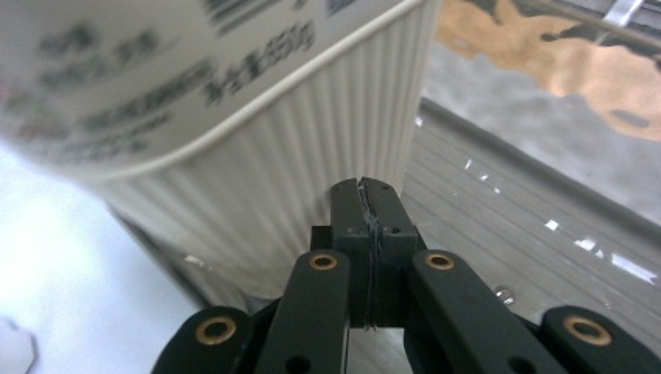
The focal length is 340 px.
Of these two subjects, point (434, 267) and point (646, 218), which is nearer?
point (434, 267)

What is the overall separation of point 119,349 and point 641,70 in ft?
0.78

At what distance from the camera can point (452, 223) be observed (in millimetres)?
166

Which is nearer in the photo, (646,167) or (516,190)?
(646,167)

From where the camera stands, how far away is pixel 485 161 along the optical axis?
0.588 ft

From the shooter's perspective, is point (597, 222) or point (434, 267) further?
point (597, 222)

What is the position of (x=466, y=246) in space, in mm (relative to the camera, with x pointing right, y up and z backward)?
(65, -29, -160)

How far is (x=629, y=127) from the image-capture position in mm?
134

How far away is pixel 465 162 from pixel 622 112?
6.6cm

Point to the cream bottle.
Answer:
(258, 147)

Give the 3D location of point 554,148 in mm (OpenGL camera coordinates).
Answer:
(111, 19, -167)

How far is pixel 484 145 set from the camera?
0.18 m

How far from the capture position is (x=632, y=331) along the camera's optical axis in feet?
0.46

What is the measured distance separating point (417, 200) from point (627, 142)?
89 mm

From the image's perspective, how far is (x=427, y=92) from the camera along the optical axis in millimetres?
198

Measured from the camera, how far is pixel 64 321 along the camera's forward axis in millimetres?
160

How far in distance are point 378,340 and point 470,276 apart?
93mm

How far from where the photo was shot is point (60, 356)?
0.15m

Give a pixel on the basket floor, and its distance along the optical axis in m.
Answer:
(505, 211), 0.166 m
